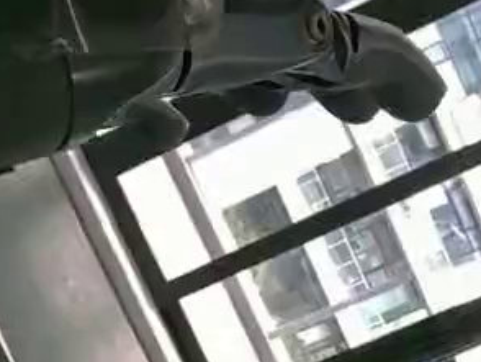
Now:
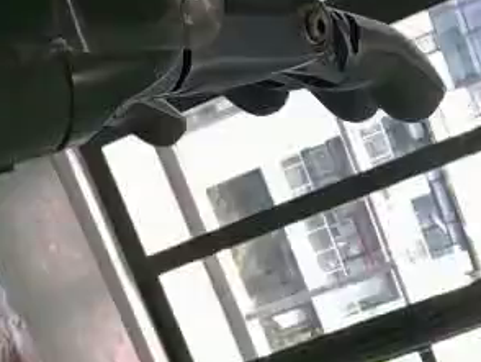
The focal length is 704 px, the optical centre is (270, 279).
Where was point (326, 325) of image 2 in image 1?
[350, 339]
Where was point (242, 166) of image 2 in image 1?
[258, 185]
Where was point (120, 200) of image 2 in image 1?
[138, 229]
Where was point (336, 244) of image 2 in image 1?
[356, 258]
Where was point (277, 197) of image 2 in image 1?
[294, 214]
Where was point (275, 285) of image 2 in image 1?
[297, 302]
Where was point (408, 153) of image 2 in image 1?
[423, 163]
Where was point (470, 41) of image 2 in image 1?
[479, 48]
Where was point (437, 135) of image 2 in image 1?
[452, 144]
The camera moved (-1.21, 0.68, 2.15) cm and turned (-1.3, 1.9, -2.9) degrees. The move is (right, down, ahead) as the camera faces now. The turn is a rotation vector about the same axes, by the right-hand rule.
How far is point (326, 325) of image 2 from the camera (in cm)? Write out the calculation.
Same point in image 1: (350, 339)
Lens distortion: small
Corrected for the turn = (350, 339) rotated by (1.3, -1.9, 2.9) degrees = (324, 326)
Parallax in x = 324 - 326 = -2 px, too small to triangulate
Depth: about 277.6 cm
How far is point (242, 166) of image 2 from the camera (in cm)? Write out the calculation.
Same point in image 1: (258, 185)
Lens distortion: small
Corrected for the turn = (258, 185) rotated by (1.3, -1.9, 2.9) degrees = (240, 168)
Parallax in x = 240 - 242 = -2 px, too small to triangulate
Depth: about 273.8 cm
